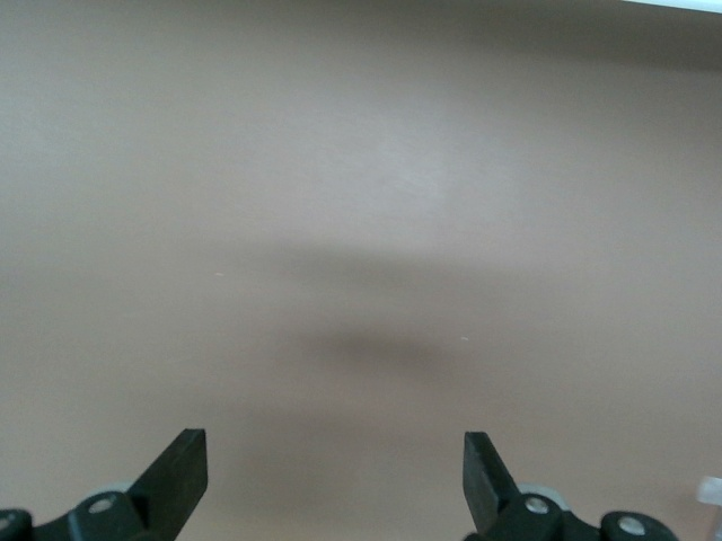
Given the point at (276, 20) and the point at (168, 486), return the one farther from the camera.
Answer: The point at (276, 20)
Does the point at (441, 165) lie beyond 0.3m of the camera?
Answer: Yes
What's the depth to the point at (631, 480)?
Answer: 0.491m
Depth to the point at (18, 433), please.
Answer: 0.536m
